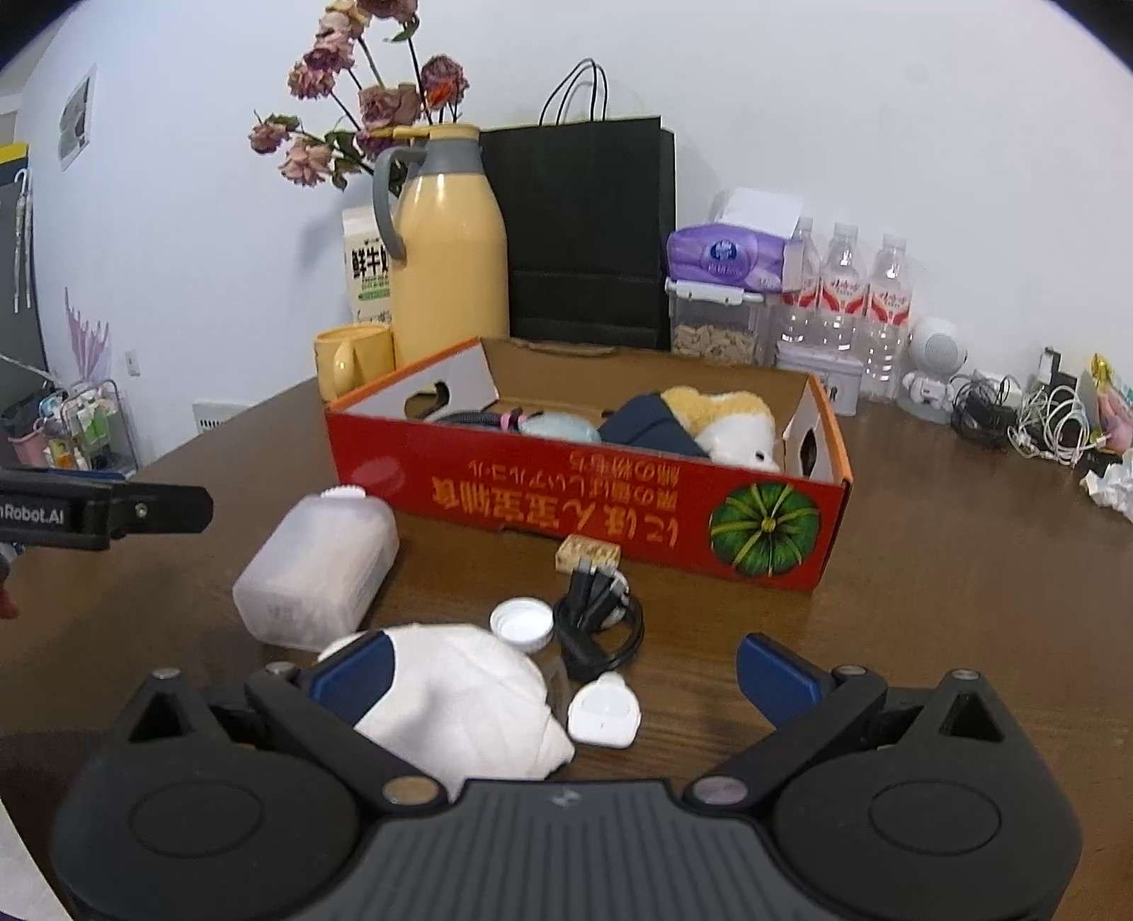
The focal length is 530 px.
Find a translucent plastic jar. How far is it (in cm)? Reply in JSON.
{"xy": [319, 567], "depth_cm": 23.3}
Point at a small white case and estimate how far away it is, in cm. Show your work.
Position in the image: (602, 716)
Endpoints: (569, 705), (642, 713)
Size in the image = √((642 − 569)² + (713 − 705)²) = 73 px
Physical size ≈ 2.9 cm
Distance from the camera = focal length × physical size / size in the image = 530 × 2.9 / 73 = 21.1 cm
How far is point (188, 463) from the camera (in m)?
0.44
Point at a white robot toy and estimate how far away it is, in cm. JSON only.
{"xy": [934, 361], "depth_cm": 53.0}
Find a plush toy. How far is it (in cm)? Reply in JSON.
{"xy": [729, 419], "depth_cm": 35.5}
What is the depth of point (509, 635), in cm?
23.8
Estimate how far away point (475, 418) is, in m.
0.43
